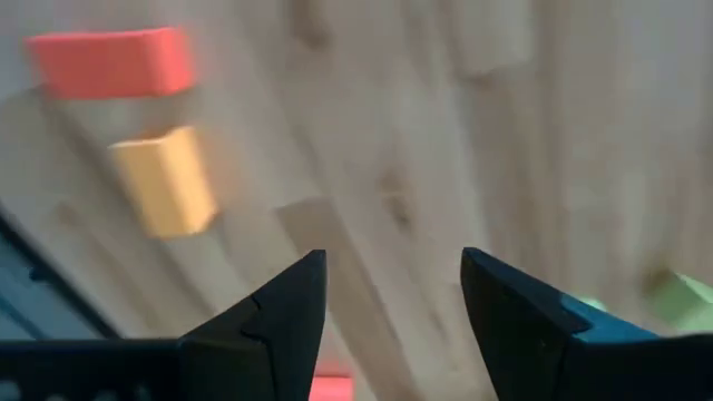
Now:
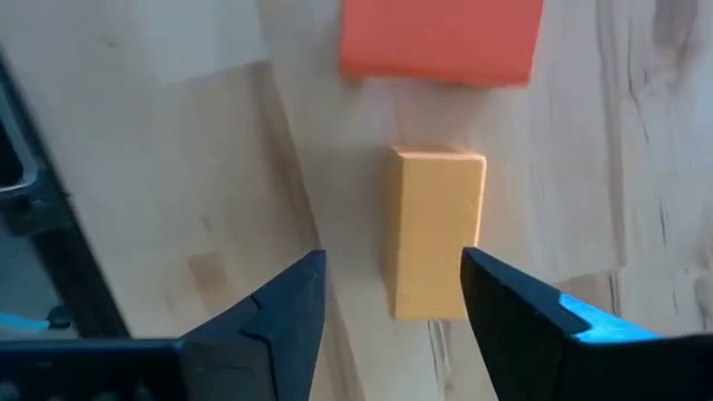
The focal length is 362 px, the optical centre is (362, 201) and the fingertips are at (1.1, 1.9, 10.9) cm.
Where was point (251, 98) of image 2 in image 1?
[44, 113]
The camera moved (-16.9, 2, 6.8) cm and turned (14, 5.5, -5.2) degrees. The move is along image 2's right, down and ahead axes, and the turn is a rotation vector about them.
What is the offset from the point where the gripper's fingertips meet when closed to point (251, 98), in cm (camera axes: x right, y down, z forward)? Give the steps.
In image 1: (44, 113)
Lens distortion: small
With the camera's turn undone = (44, 113) rotated by (-14, -5.5, 5.2) degrees = (-2, 168)
Shift in x = -2 − 251 = -253 px
Pixels from centre = -2 − 362 = -364 px
Depth = (focal length × move right − pixels from centre × move ahead) / shift = (362 × (-16.9) − (-364) × 6.8) / (-253) = (-6117.8 − (-2475.2)) / (-253) = -3642.6 / (-253) = 14.4 cm
Right of the camera = (x − centre x) × depth / focal length = (251 − 362) × 14.4 / 362 = -4.4 cm
Down from the camera = (y − centre y) × depth / focal length = (98 − 201) × 14.4 / 362 = -4.1 cm
From the fingertips = (right, down, depth) − fingertips = (-4.4, -4.1, 14.4) − (1.1, 1.9, 10.9) = (-5.5, -6.0, 3.5) cm
Between the fingers? no
